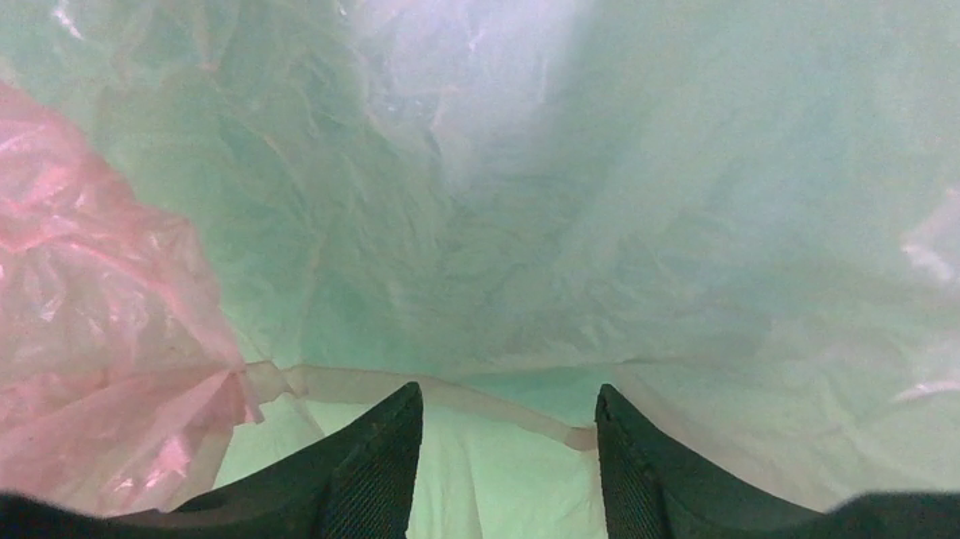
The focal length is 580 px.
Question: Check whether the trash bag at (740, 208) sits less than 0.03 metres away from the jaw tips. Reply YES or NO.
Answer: NO.

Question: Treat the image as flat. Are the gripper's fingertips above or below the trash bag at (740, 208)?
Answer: Below.

